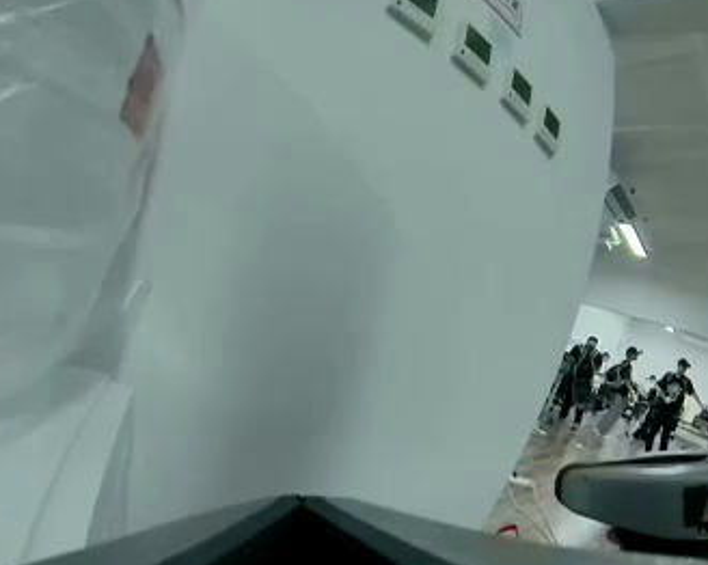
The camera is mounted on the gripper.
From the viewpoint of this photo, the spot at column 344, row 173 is 0.401 metres away.
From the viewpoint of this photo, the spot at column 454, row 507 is 0.685 metres away.
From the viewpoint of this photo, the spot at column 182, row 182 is 0.305 metres away.
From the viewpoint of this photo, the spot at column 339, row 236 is 0.410 metres away.
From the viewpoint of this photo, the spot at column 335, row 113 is 0.383 metres away.
